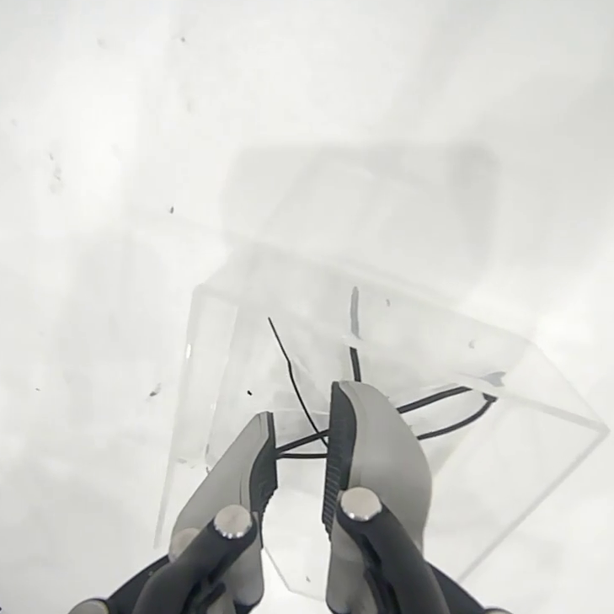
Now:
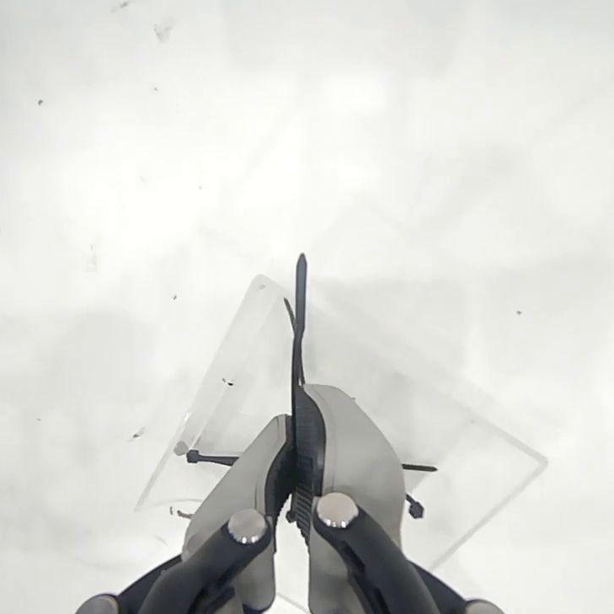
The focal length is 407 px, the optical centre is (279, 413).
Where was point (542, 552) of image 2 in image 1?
out of view
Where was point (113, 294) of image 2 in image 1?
[90, 218]
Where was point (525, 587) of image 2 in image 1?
out of view
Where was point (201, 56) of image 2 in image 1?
out of view
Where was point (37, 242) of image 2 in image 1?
out of view
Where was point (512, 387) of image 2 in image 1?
out of view
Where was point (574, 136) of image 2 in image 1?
out of view
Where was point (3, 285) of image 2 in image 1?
out of view
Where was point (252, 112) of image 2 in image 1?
out of view
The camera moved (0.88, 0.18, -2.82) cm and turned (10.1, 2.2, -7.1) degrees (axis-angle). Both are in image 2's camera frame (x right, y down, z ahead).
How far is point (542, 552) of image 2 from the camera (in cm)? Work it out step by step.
In image 1: out of view, so can't triangulate
Depth ≈ 16.3 cm
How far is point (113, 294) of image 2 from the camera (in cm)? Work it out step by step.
In image 1: (90, 218)
Lens distortion: too large to triangulate
Depth ≈ 15.2 cm
